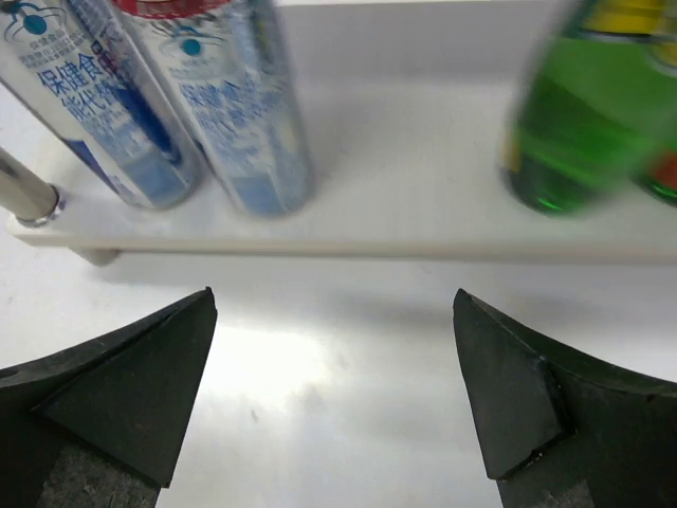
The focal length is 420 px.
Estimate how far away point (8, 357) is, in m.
0.279
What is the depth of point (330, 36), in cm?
29.7
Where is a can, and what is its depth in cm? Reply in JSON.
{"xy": [213, 52], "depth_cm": 13.7}
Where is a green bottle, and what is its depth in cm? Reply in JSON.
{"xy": [596, 122], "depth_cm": 16.5}
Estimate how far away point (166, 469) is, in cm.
11.1
